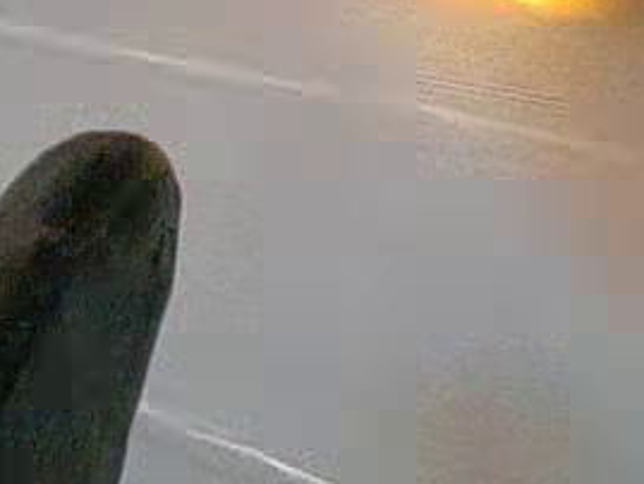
does the surface at 508,27 exceed 100 millimeters in distance from the camera
Answer: Yes
In three-dimensional space, how far apart are the surface at 436,29 and the surface at 535,89?
Answer: 47 millimeters
Camera-to-surface at 436,29 range?
Answer: 294 millimeters
Could you tell me how far apart the surface at 161,295 and the surface at 508,27 really are?
Answer: 210 millimeters
What is the distance between the camera and the surface at 535,89?
Answer: 260 millimeters
what depth is the surface at 642,152 at
Answer: 230 millimeters
